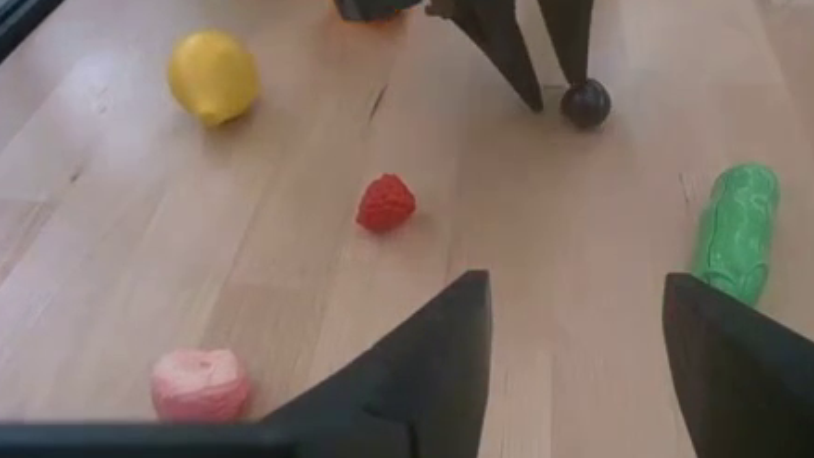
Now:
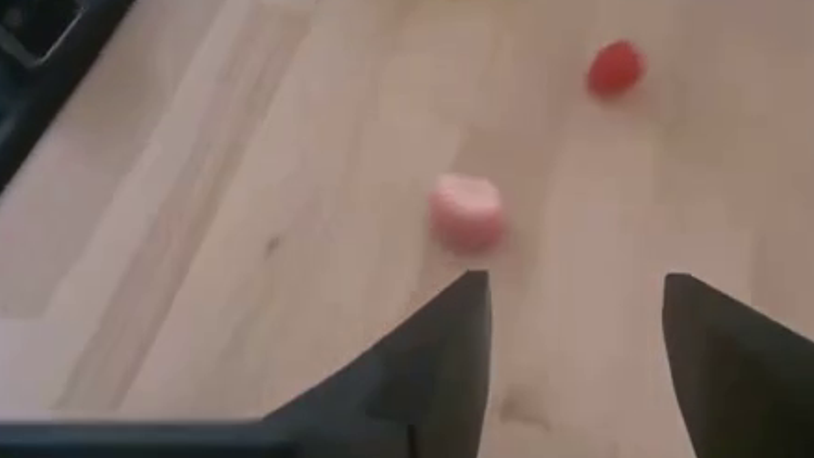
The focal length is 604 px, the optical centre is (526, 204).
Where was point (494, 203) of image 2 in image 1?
[230, 375]
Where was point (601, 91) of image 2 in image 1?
[376, 228]
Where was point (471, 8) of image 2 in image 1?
[238, 168]
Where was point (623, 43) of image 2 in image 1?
[390, 178]
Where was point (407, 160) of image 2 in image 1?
[146, 343]
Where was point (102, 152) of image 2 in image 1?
out of view
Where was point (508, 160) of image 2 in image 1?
[268, 321]
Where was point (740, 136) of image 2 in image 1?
[530, 249]
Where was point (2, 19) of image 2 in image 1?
out of view
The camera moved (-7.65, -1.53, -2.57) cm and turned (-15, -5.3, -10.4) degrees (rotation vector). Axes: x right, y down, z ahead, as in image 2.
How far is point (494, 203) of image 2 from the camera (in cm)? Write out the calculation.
Match in image 1: (230, 375)
Lens distortion: small
Corrected for the turn = (230, 375) rotated by (15, 5.3, 10.4) degrees = (293, 163)
Shift in x = 293 - 494 = -201 px
Pixels from centre = 293 - 526 = -233 px
Depth = (focal length * move right - pixels from centre * move ahead) / shift = (604 * (-7.65) - (-233) * (-2.57)) / (-201) = (-4620.6 - 598.81) / (-201) = -5219.41 / (-201) = 26.0 cm
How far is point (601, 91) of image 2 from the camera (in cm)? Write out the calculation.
Match in image 1: (376, 228)
Lens distortion: small
Corrected for the turn = (376, 228) rotated by (15, 5.3, 10.4) degrees = (443, 46)
Shift in x = 443 - 601 = -158 px
Pixels from centre = 443 - 526 = -83 px
Depth = (focal length * move right - pixels from centre * move ahead) / shift = (604 * (-7.65) - (-83) * (-2.57)) / (-158) = (-4620.6 - 213.31) / (-158) = -4833.91 / (-158) = 30.6 cm
